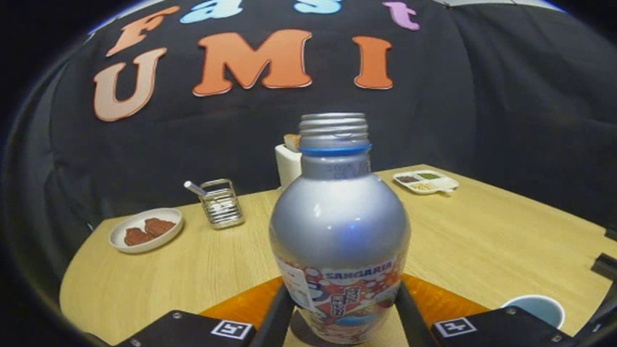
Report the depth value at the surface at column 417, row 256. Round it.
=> Approximately 11in.
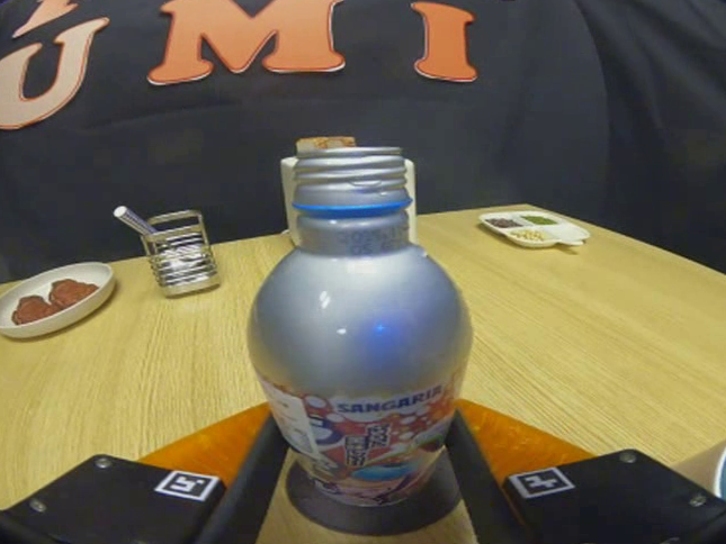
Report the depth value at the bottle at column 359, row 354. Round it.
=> Approximately 3in.
